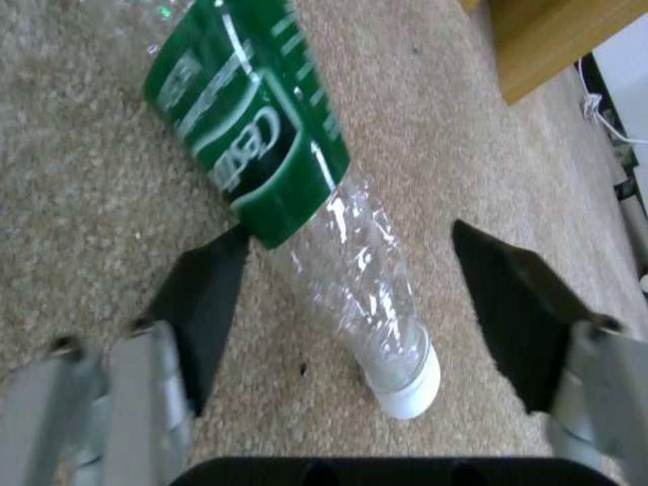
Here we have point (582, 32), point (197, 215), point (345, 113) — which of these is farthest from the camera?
point (582, 32)

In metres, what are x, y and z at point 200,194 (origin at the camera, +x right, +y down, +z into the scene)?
(-0.057, -0.017, 0.150)

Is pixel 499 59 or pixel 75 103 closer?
pixel 75 103

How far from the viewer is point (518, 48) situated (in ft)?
1.461

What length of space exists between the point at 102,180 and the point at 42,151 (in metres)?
0.019

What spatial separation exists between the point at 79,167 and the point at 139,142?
0.023m

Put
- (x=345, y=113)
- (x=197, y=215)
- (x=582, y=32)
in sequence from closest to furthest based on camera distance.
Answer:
1. (x=197, y=215)
2. (x=345, y=113)
3. (x=582, y=32)

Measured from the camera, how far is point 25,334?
10.2 cm

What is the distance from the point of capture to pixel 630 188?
40.92 inches

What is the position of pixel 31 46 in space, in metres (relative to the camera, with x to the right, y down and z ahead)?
(-0.109, -0.055, 0.121)

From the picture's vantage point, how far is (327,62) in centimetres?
22.5

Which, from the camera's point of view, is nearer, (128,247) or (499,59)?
(128,247)

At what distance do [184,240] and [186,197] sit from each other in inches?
0.61

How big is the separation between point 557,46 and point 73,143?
1.698ft

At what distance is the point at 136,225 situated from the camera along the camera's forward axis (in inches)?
5.14

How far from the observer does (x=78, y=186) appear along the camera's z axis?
4.77 inches

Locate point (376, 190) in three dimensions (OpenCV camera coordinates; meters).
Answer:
(0.036, -0.027, 0.228)

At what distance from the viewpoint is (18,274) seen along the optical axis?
0.344 feet

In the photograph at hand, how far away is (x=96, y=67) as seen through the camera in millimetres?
134

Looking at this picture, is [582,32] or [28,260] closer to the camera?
[28,260]

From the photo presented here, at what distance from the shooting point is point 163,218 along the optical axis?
0.137 m

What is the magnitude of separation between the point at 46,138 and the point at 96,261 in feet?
0.125
